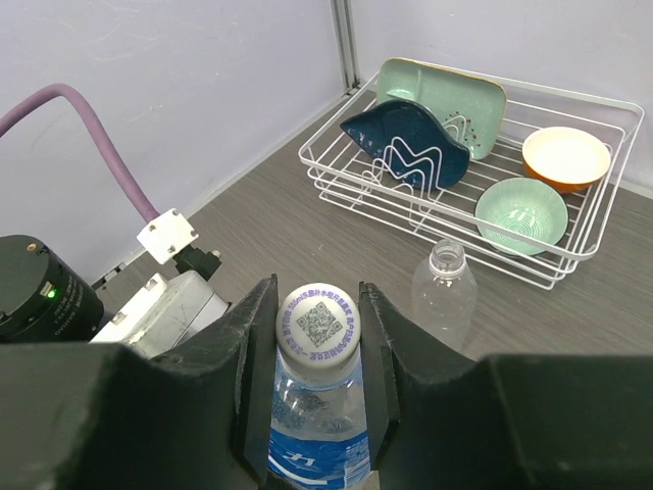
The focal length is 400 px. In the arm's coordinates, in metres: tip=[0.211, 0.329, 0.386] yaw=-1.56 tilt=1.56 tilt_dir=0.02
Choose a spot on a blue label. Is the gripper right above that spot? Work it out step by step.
Blue label: at (313, 463)
Spot straight below the gripper: (389, 472)
Gap right in the image ~ -0.013 m
Gap up in the image ~ -0.048 m, after correcting for the viewing angle (in raw pixels, the point is above the landing spot)
Image right, in the arm's axes = (cos(yaw), sin(yaw)) = (cos(-1.56), sin(-1.56)) = (0.011, -1.000)
Image up, in the arm's axes = (-sin(yaw), cos(yaw)) = (1.000, 0.011)
Move = gap right * image right + gap up * image up = -0.013 * (0.011, -1.000) + (-0.048) * (1.000, 0.011) = (-0.048, 0.012) m
Target = tip + move = (0.211, 0.329) + (-0.048, 0.012) = (0.163, 0.341) m
Length of the move = sqrt((-0.048)**2 + 0.012**2) = 0.049 m
Lined up (within 0.02 m)? 0.049 >= 0.02, so no
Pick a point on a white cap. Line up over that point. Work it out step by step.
White cap: at (318, 319)
Spot straight below the gripper: (389, 472)
Gap right in the image ~ 0.004 m
Gap up in the image ~ -0.020 m, after correcting for the viewing angle (in raw pixels, the point is above the landing spot)
Image right, in the arm's axes = (cos(yaw), sin(yaw)) = (cos(-1.56), sin(-1.56)) = (0.011, -1.000)
Image up, in the arm's axes = (-sin(yaw), cos(yaw)) = (1.000, 0.011)
Move = gap right * image right + gap up * image up = 0.004 * (0.011, -1.000) + (-0.020) * (1.000, 0.011) = (-0.020, -0.004) m
Target = tip + move = (0.211, 0.329) + (-0.020, -0.004) = (0.191, 0.325) m
Length of the move = sqrt((-0.020)**2 + (-0.004)**2) = 0.02040 m
Lined up to begin with (within 0.02 m)? 0.02040 >= 0.02, so no
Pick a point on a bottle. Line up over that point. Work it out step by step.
Bottle: at (445, 288)
Spot straight below the gripper: (389, 472)
Gap right in the image ~ 0.073 m
Gap up in the image ~ 0.118 m
Image right, in the arm's axes = (cos(yaw), sin(yaw)) = (cos(-1.56), sin(-1.56)) = (0.011, -1.000)
Image up, in the arm's axes = (-sin(yaw), cos(yaw)) = (1.000, 0.011)
Move = gap right * image right + gap up * image up = 0.073 * (0.011, -1.000) + 0.118 * (1.000, 0.011) = (0.119, -0.072) m
Target = tip + move = (0.211, 0.329) + (0.119, -0.072) = (0.330, 0.257) m
Length of the move = sqrt(0.119**2 + (-0.072)**2) = 0.139 m
Lined up to begin with (within 0.02 m)? 0.139 >= 0.02, so no
